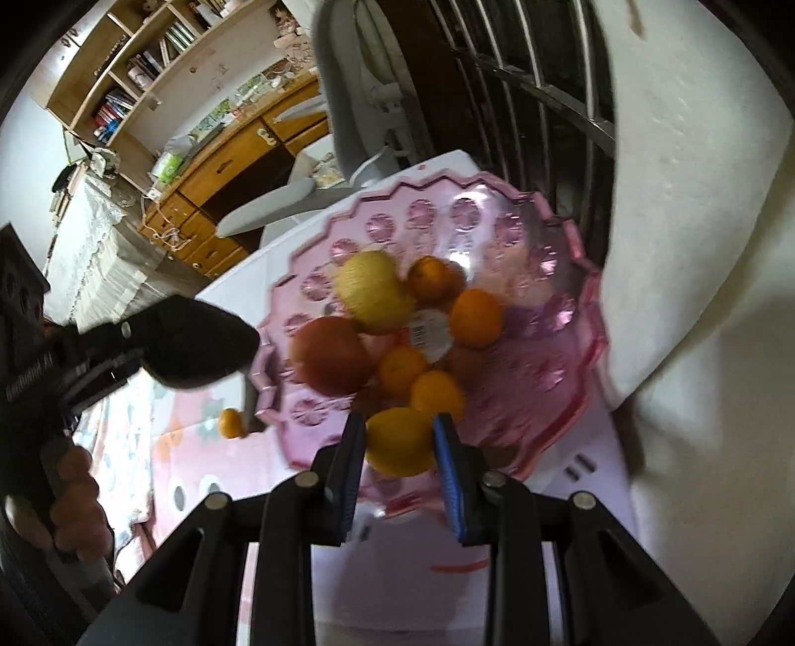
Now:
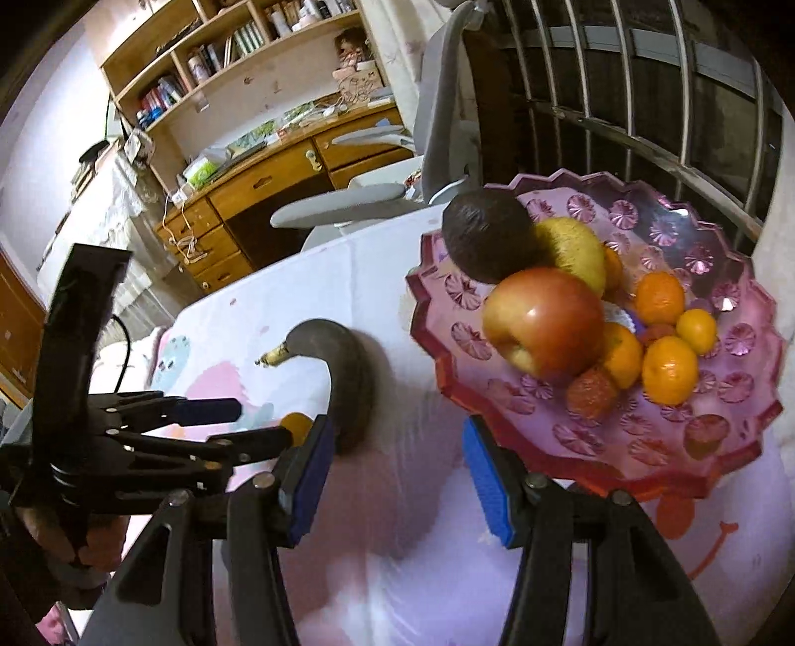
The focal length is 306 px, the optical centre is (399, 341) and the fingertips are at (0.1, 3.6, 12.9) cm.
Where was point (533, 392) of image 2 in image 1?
[332, 404]
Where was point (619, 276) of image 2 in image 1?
[447, 286]
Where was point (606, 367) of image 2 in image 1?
[381, 389]
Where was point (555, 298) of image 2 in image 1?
[314, 353]
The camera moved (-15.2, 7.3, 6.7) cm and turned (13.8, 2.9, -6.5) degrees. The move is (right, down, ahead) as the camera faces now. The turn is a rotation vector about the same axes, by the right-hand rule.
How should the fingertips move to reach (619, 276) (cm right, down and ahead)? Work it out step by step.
Match in image 1: (447, 286)
Lens distortion: too large to triangulate
Depth ≈ 19.6 cm
Right of the camera ≈ 17.9 cm
Down from the camera ≈ -5.3 cm
From the fingertips = (right, down, depth) - fingertips = (17.9, -5.3, 19.6) - (0.1, 3.6, 12.9) = (17.8, -8.9, 6.7) cm
Would the fingertips close on that exact spot? no
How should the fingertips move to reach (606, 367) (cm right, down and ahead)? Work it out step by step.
Match in image 1: (381, 389)
Lens distortion: too large to triangulate
Depth ≈ 14.6 cm
Right of the camera ≈ 11.9 cm
Down from the camera ≈ 1.5 cm
From the fingertips = (right, down, depth) - fingertips = (11.9, 1.5, 14.6) - (0.1, 3.6, 12.9) = (11.8, -2.1, 1.7) cm
Would the fingertips close on that exact spot? no
